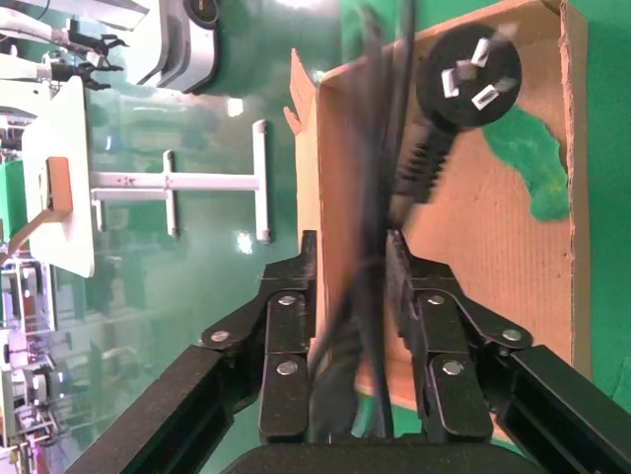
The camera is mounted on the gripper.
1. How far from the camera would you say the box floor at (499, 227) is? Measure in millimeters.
277 millimeters
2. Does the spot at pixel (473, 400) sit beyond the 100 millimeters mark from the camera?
no
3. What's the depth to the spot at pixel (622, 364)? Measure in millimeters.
228 millimeters
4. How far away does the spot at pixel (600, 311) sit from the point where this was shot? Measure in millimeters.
236 millimeters
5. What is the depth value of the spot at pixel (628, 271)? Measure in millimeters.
225 millimeters
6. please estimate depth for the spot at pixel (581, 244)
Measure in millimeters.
234 millimeters
